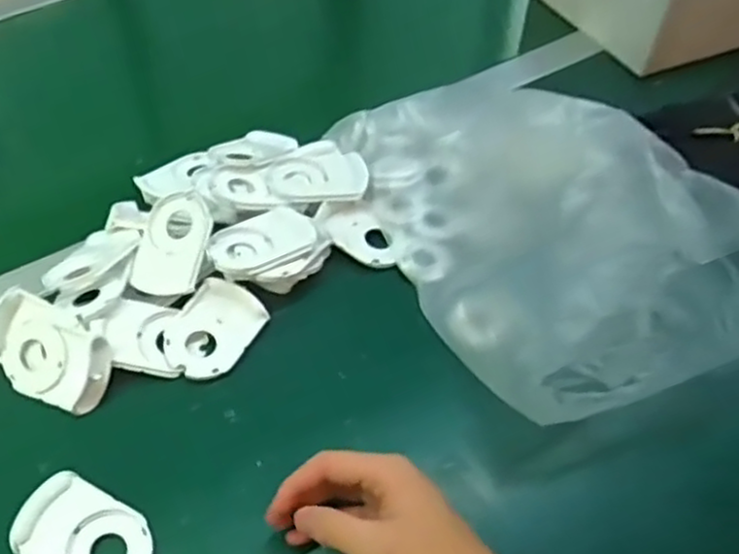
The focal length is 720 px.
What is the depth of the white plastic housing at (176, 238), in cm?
56.0
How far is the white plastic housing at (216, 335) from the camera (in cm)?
54.0
